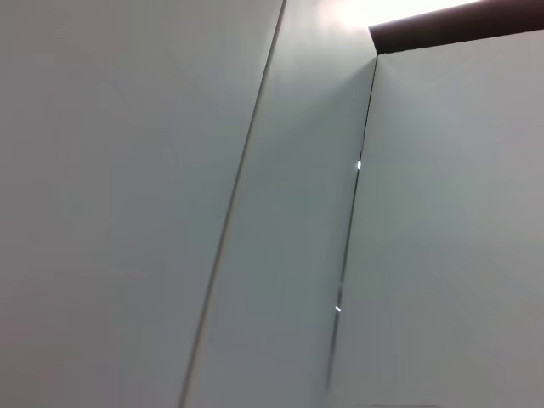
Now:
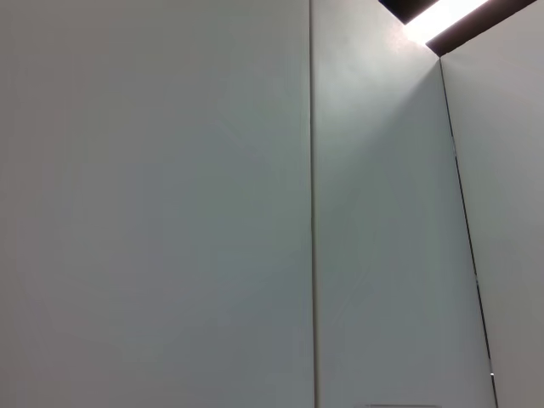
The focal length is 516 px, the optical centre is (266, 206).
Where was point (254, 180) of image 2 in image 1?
[200, 116]
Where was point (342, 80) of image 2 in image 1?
[300, 45]
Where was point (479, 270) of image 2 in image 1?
[349, 260]
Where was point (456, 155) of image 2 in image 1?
[362, 152]
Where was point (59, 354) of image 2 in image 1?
out of view
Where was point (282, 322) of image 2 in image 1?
[186, 264]
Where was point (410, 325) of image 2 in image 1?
[286, 294]
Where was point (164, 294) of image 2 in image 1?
[87, 205]
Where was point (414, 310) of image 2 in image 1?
[292, 282]
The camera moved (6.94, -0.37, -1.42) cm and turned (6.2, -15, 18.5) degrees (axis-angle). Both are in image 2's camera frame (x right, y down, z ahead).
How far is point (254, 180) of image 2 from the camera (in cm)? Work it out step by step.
In image 1: (200, 116)
Lens distortion: small
Corrected for the turn = (200, 116) rotated by (-6.2, 15, -18.5) degrees = (318, 176)
Disparity in x = 318 - 254 = 64 px
Pixels from centre = 318 - 266 = 52 px
Depth = (focal length × move right - pixels from centre × move ahead) / disparity = (516 × 6.94 - 52 × (-1.42)) / 64 = (3581.04 - (-73.84)) / 64 = 3654.88 / 64 = 57.1 cm
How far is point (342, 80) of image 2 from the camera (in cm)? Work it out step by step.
In image 1: (300, 45)
Lens distortion: small
Corrected for the turn = (300, 45) rotated by (-6.2, 15, -18.5) degrees = (390, 75)
Disparity in x = 390 - 342 = 48 px
Pixels from centre = 390 - 266 = 124 px
Depth = (focal length × move right - pixels from centre × move ahead) / disparity = (516 × 6.94 - 124 × (-1.42)) / 48 = (3581.04 - (-176.08)) / 48 = 3757.12 / 48 = 78.3 cm
